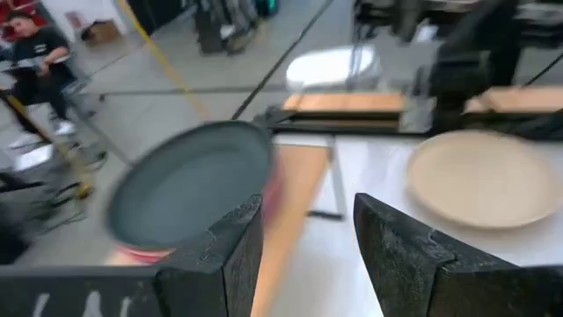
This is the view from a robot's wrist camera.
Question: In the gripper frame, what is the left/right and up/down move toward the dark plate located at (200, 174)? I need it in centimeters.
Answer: 10.9 centimeters left, then 7.4 centimeters down

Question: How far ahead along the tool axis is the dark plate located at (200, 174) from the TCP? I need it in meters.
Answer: 0.211 meters

